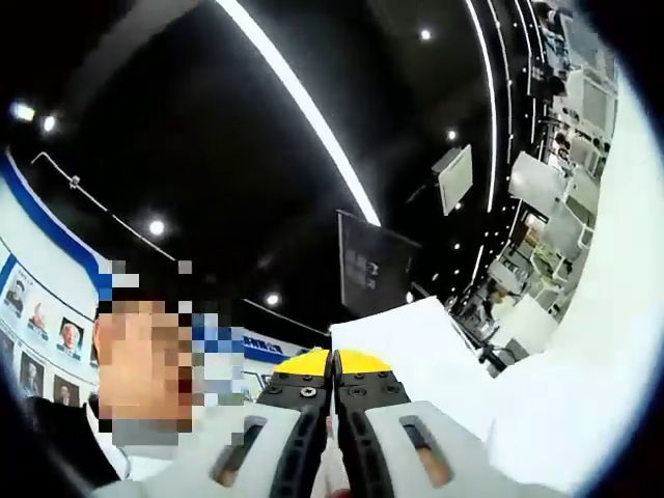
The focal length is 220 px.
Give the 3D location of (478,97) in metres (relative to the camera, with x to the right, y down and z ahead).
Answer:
(2.557, -2.705, 2.427)

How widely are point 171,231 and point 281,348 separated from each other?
82.20 inches

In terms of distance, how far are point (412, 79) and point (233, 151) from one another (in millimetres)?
2229

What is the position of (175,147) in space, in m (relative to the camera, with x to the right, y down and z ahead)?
(-1.401, -0.932, 1.421)

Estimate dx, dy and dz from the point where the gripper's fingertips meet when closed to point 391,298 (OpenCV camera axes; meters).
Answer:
(0.235, 0.138, 0.745)

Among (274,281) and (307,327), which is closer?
(274,281)

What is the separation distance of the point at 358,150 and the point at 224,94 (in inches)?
61.02

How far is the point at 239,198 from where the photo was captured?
204.2 cm

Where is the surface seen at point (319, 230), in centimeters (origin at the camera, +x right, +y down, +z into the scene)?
(-16.7, -26.3, 274.3)

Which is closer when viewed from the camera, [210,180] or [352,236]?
[352,236]

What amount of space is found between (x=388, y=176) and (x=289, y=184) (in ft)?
4.305

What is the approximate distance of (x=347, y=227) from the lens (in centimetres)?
86.1

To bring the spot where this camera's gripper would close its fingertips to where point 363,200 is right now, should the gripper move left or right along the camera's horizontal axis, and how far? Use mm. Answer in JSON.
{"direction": "right", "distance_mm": 317}

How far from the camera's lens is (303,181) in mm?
2266

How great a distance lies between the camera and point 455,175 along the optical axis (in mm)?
2858

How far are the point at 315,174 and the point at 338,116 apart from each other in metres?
0.691

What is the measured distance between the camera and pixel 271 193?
2188mm

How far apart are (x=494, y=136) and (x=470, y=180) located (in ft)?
4.353

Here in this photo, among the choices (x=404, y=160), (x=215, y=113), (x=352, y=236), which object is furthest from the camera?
(x=404, y=160)

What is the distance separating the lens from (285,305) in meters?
3.210

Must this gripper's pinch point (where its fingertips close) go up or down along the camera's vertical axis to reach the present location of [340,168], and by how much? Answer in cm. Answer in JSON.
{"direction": "up", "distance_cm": 80.6}

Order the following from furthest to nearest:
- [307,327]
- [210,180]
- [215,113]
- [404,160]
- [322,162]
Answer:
[307,327] → [404,160] → [322,162] → [210,180] → [215,113]

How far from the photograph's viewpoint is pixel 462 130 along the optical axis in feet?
8.952

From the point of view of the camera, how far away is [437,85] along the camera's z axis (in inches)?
81.63

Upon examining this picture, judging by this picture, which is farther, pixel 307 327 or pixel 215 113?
pixel 307 327

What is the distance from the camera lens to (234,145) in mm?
1713

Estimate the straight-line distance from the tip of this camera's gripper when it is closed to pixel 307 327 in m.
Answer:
3.862
